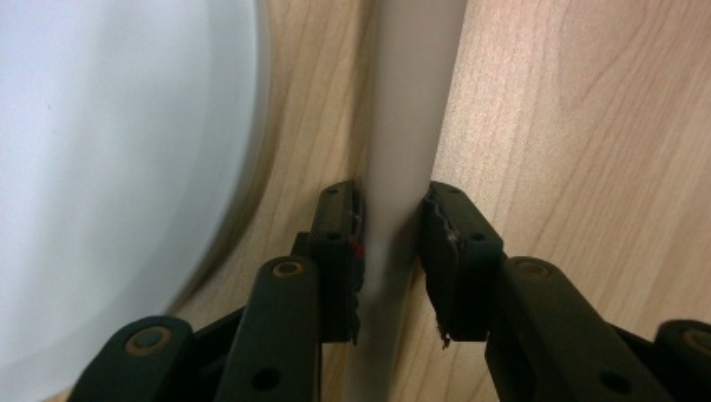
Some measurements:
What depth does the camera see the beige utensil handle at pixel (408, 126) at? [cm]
About 7.9 centimetres from the camera.
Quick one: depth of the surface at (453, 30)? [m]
The depth is 0.075 metres.
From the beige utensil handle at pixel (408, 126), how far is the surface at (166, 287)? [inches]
Straight line: 3.1 inches.
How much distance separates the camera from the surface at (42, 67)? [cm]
It's roughly 9.4 centimetres from the lens.
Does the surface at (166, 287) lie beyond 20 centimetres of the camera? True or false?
False.
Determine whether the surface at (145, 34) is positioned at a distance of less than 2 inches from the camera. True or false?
False.
